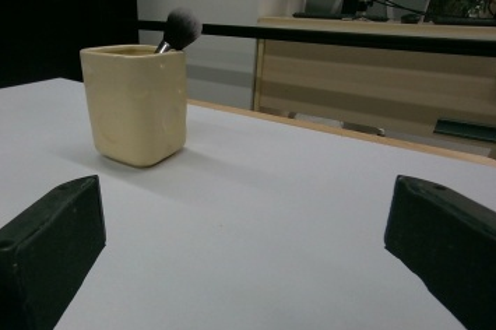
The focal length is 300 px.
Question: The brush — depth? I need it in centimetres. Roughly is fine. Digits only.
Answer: 29

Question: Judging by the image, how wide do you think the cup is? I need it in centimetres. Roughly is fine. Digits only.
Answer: 10

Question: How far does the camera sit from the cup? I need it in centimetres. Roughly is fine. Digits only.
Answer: 26

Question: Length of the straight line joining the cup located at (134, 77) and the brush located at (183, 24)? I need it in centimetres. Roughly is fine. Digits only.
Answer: 8

